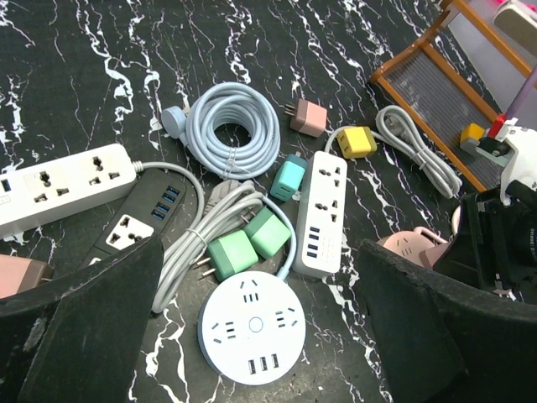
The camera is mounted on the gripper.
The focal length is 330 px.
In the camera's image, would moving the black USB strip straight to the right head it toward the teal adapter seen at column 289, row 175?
Yes
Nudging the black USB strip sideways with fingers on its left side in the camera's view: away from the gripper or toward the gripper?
Toward the gripper
